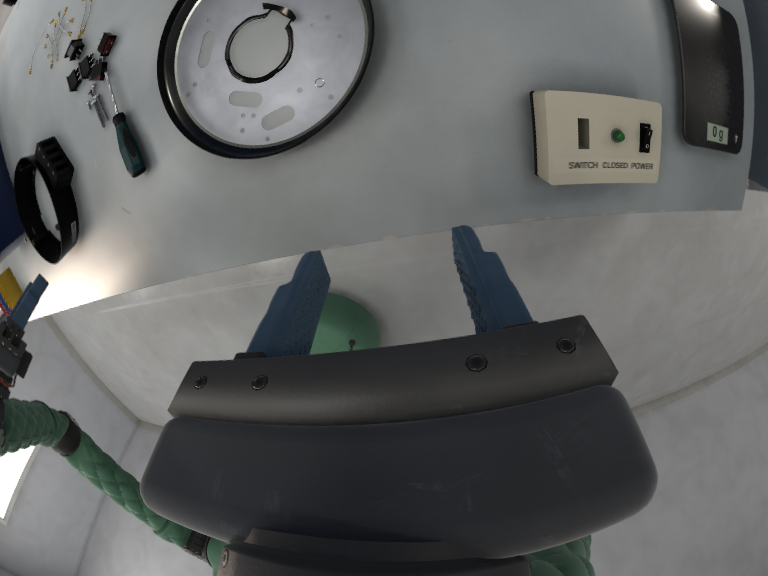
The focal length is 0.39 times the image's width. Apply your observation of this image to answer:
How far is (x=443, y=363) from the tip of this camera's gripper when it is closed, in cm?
9.8

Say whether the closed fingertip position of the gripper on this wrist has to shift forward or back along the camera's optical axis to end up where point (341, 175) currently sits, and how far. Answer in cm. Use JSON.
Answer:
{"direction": "forward", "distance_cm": 13.8}

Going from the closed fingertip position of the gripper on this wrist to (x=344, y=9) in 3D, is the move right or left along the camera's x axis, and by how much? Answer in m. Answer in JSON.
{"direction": "left", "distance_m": 0.039}

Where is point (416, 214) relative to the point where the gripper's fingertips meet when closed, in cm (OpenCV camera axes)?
(3.3, -6.2, 15.8)

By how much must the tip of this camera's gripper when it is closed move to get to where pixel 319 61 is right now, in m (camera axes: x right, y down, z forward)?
(-0.063, -0.198, 0.068)

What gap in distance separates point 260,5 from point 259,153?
0.17m

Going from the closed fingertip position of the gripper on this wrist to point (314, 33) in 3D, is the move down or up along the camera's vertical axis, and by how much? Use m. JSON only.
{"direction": "up", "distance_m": 0.223}

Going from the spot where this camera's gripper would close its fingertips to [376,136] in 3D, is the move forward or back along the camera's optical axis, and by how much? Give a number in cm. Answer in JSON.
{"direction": "forward", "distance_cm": 11.3}

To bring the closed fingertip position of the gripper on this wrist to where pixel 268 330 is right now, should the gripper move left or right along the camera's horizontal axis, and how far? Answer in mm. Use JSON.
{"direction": "left", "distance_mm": 44}

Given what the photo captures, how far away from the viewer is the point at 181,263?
0.37m

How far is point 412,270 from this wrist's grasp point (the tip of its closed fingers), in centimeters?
108.4

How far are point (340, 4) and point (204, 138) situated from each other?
199 mm

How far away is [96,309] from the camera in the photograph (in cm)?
159.1

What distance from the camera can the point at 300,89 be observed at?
0.780 feet

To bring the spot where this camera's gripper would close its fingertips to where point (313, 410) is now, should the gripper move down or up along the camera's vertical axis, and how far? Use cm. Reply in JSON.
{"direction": "down", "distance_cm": 4.2}

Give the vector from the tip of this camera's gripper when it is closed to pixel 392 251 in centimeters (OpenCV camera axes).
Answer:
(3.2, -12.9, 103.1)

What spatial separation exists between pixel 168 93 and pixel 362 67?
0.722 feet

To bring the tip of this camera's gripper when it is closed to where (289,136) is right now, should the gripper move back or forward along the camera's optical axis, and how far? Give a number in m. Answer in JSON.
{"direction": "forward", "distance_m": 0.114}

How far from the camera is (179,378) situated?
1.94 metres

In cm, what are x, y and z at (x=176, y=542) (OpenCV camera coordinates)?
(-60.9, 74.7, 48.5)
